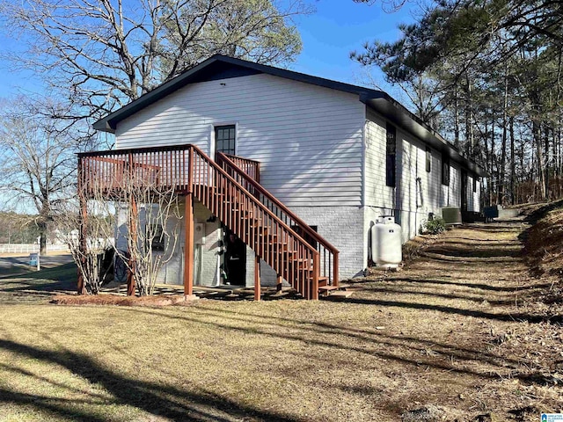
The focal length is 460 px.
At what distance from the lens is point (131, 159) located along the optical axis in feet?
35.9

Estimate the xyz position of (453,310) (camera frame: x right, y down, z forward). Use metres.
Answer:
(2.80, 1.63, 7.48)

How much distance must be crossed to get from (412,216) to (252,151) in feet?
21.4

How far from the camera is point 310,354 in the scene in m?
5.56

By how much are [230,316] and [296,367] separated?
3.21 m

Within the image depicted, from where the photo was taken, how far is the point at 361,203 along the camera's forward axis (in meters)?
11.6

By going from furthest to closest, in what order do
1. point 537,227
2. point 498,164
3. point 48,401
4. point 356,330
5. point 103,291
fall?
point 498,164 > point 537,227 > point 103,291 > point 356,330 > point 48,401

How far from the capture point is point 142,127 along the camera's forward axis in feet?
48.5

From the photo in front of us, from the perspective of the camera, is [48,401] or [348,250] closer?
[48,401]

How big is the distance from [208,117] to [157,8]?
12415 mm

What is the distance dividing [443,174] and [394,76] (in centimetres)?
764

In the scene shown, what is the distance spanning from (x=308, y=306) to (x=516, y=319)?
3567 mm

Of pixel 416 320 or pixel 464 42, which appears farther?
pixel 464 42

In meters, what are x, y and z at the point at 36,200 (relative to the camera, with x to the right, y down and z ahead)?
(-17.22, -0.71, 32.25)

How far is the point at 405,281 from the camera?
10258 mm

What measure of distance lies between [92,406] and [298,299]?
589 centimetres

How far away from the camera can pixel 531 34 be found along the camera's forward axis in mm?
10367

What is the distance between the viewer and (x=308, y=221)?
480 inches

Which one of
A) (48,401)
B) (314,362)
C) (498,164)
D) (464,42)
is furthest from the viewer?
(498,164)

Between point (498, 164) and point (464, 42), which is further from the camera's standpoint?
point (498, 164)

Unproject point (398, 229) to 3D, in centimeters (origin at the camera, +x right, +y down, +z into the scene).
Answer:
(303, 47, 1191)

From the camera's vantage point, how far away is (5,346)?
6.20m

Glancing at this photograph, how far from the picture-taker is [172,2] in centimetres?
2288
